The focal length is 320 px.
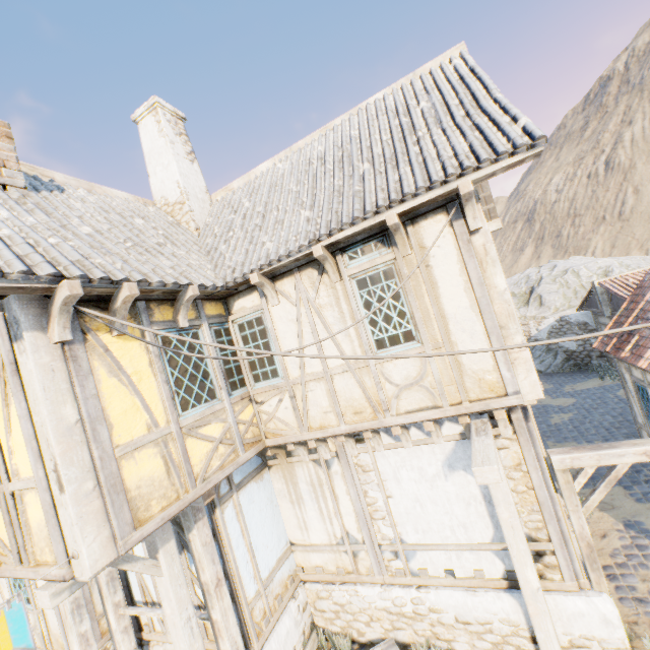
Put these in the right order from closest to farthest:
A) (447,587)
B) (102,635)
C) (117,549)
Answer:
1. (117,549)
2. (447,587)
3. (102,635)

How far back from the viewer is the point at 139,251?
16.6ft

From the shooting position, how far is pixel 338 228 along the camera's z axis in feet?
15.5

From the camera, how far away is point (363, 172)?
5.43 metres

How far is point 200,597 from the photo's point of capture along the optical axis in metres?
5.71

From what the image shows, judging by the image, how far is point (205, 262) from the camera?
6.24 meters

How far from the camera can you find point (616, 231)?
135 ft

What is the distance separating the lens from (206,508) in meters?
5.47

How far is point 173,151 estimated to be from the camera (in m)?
7.79

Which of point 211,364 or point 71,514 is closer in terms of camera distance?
point 71,514

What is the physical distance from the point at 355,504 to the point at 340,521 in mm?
525

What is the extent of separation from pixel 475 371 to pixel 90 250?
17.5ft

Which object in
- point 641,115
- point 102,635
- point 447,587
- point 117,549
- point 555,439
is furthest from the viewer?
point 641,115

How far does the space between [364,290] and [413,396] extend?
5.82 ft

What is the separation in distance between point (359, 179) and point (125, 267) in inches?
146

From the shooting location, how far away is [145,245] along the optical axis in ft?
17.7

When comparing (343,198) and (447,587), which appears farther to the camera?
(447,587)

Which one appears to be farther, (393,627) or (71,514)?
(393,627)

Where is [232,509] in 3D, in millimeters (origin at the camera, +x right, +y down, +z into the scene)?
(-1634, 3241, 5715)

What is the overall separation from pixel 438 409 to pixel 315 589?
4.68m

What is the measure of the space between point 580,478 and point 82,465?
252 inches

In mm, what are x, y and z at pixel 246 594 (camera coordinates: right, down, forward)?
(-1325, 4541, 5473)

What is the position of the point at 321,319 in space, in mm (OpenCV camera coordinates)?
(-59, -92, 5363)
